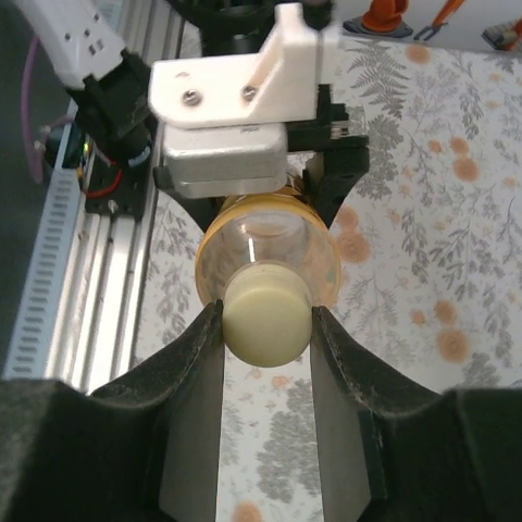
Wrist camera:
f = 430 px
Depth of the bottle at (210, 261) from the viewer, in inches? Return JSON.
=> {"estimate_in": 6.7}
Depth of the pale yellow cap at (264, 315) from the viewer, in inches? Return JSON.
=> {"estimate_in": 5.2}
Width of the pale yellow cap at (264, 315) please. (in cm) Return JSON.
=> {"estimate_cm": 2.8}
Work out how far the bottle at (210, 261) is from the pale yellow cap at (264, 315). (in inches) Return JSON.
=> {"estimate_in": 1.9}
